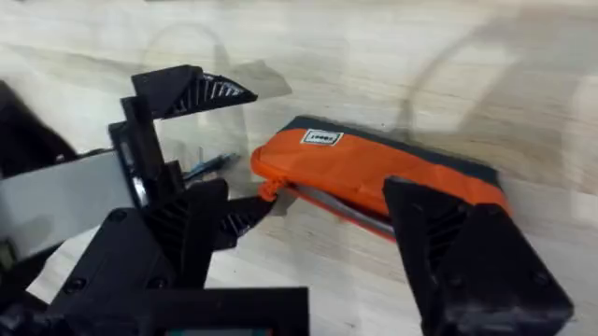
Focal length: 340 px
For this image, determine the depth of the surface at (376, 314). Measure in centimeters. Close to 38.3 cm.
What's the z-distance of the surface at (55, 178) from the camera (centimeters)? 25.2 cm or so.
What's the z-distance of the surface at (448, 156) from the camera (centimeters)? Roughly 30.6 cm.
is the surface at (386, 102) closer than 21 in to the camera Yes
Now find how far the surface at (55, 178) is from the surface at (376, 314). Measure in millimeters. About 335 mm.
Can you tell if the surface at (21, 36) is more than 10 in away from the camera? Yes
